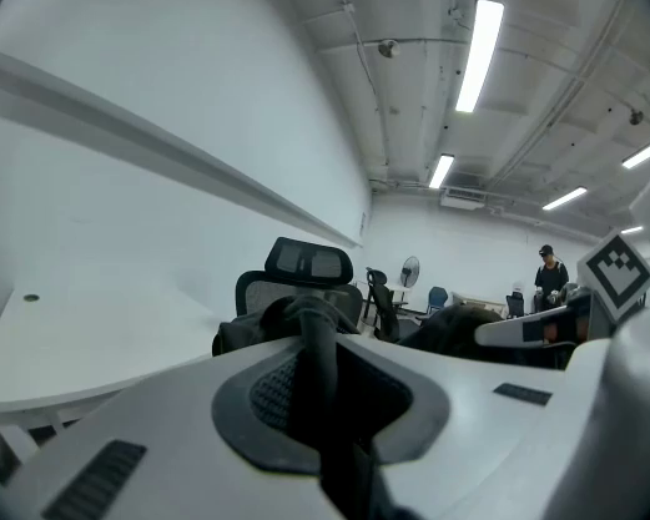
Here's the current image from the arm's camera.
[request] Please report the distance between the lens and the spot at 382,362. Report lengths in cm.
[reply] That's 7.8 cm.
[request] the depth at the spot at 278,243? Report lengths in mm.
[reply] Around 672 mm.
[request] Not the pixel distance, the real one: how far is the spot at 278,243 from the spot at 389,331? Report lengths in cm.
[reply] They're about 156.2 cm apart.
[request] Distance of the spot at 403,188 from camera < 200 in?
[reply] Yes
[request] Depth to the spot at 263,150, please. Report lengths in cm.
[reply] 105.0 cm or so.
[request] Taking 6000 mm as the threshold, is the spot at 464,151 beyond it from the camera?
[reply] No
